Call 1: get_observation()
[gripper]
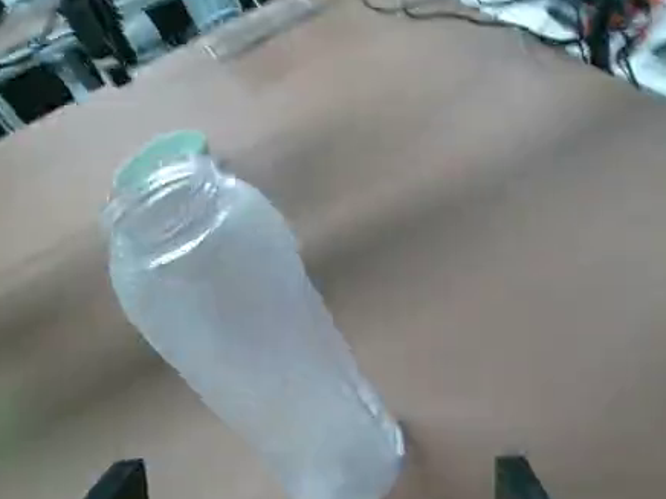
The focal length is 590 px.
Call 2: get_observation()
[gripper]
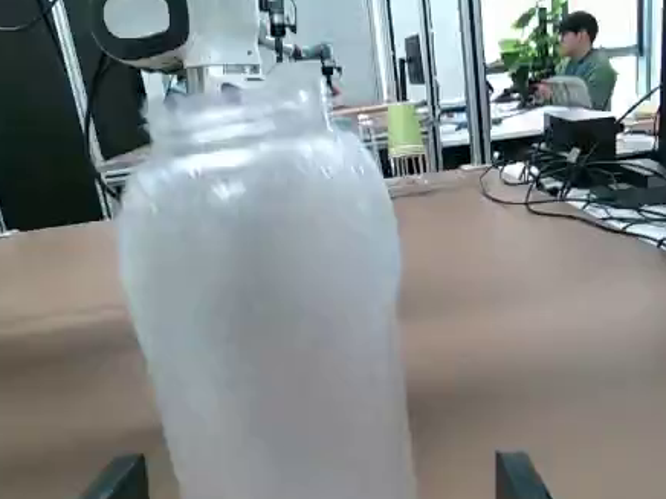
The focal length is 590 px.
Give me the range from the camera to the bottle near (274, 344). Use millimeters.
161
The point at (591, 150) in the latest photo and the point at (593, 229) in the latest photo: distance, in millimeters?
291
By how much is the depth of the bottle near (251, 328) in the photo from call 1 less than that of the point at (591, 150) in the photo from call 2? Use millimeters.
751
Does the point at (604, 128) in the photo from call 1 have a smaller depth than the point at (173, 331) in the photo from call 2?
no
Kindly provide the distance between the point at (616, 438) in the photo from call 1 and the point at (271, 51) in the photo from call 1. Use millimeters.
953
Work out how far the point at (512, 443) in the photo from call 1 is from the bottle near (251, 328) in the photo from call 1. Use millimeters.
199
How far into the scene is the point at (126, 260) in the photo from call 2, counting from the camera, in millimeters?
168
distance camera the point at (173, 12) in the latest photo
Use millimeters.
489
